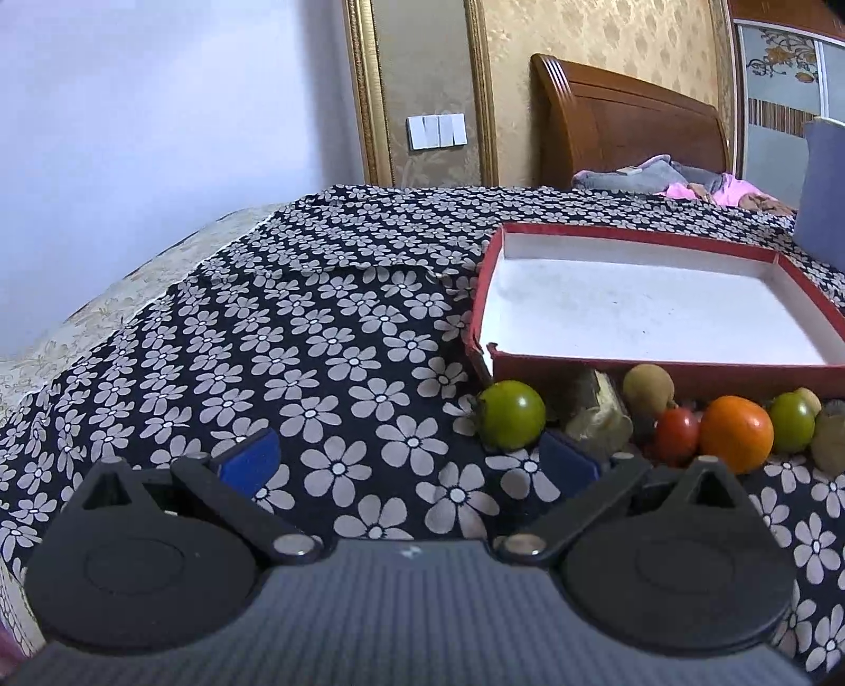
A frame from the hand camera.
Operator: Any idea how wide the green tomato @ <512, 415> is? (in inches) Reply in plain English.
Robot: The green tomato @ <512, 415> measures 1.3 in across.
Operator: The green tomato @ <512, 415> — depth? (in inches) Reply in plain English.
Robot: Measured from the camera, the green tomato @ <512, 415> is 6.7 in away.
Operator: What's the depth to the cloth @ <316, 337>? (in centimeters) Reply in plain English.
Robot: Measured from the camera, the cloth @ <316, 337> is 28.5 cm away.
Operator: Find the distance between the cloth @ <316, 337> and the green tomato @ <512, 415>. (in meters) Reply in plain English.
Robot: The estimated distance from the green tomato @ <512, 415> to the cloth @ <316, 337> is 0.165 m.
